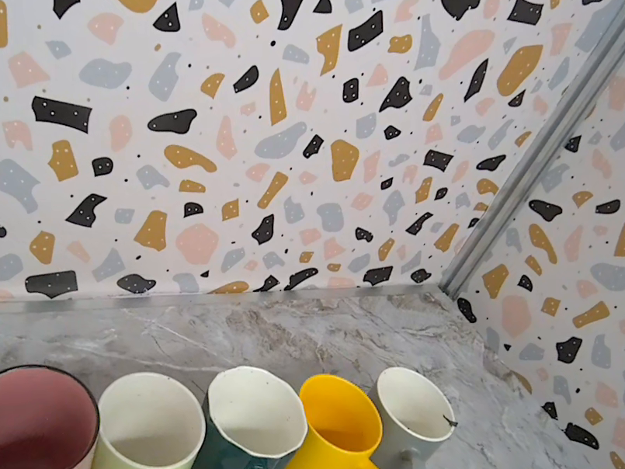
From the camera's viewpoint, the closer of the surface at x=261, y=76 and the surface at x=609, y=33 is the surface at x=261, y=76.
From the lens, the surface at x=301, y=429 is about 410 millimeters away.
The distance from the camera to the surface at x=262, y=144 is 609 millimeters.
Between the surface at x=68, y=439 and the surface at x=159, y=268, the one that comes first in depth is the surface at x=68, y=439.
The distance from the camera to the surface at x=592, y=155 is 818 millimeters.
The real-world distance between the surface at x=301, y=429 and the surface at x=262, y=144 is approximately 316 millimeters.
